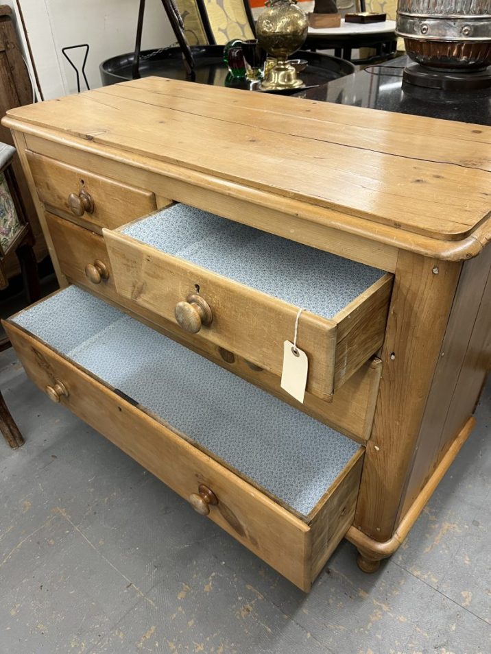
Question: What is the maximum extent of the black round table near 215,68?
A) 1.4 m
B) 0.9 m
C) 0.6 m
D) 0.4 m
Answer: B) 0.9 m

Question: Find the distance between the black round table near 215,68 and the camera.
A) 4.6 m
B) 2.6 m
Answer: B) 2.6 m

